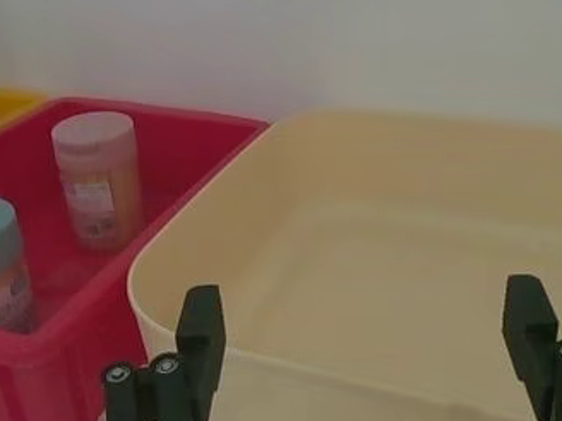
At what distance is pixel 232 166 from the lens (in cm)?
39.2

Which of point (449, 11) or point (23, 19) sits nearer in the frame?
point (449, 11)

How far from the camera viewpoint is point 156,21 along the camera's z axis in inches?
19.22

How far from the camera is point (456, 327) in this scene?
0.381 metres

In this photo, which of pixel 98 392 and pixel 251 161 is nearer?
pixel 98 392

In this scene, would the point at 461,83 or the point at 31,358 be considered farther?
the point at 461,83

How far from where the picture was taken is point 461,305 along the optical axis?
39.6 cm

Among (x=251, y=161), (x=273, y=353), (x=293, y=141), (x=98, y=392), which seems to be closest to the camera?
(x=98, y=392)

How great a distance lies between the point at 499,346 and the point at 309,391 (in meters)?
0.173

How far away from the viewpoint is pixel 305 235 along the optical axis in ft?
1.514

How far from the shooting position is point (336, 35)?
44.8 cm

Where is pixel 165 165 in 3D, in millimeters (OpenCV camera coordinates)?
(-84, -34, 499)

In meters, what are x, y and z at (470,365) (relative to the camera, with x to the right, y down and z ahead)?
(0.101, 0.082, 0.357)

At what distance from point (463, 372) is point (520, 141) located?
16.4 cm

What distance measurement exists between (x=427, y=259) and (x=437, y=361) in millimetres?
90

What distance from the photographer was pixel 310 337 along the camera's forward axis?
1.254 feet

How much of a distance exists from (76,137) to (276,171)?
0.126m

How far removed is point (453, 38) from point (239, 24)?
0.149m

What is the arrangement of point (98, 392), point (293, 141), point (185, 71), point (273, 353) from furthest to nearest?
point (185, 71) > point (293, 141) > point (273, 353) > point (98, 392)

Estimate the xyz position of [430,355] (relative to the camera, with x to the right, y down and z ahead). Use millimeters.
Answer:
(81, 78, 365)

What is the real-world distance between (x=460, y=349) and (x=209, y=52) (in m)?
0.269

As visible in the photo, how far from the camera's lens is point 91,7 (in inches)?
19.69

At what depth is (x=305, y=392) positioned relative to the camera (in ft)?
0.769
